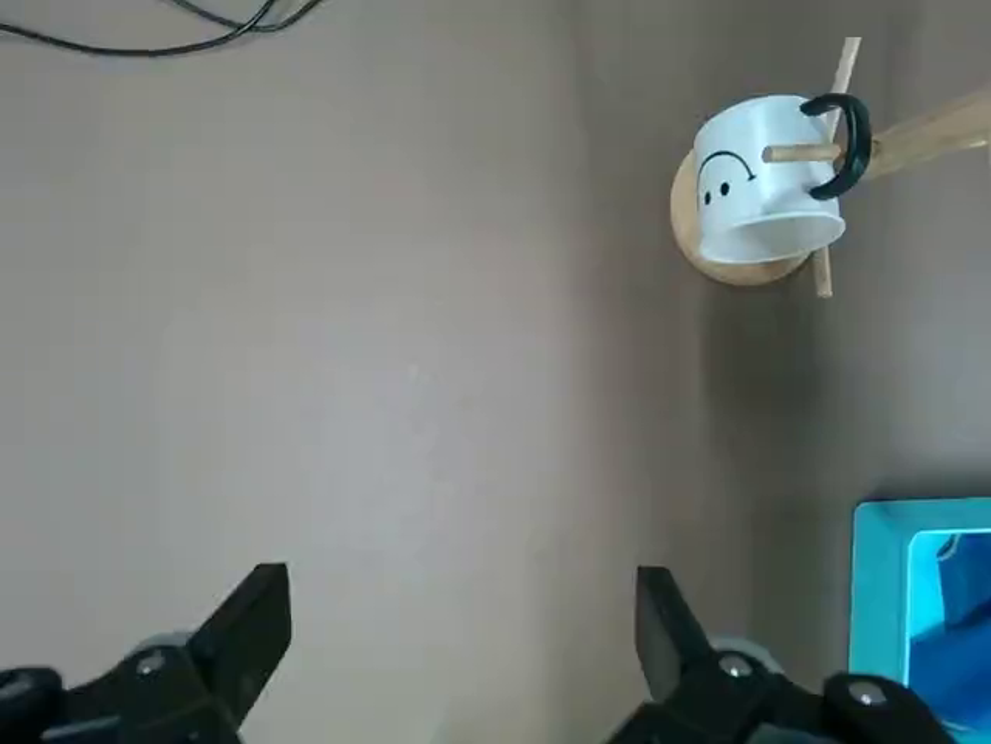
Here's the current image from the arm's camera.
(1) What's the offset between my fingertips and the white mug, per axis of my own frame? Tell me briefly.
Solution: Roughly 17.2 cm right, 12.9 cm up and 24.4 cm forward.
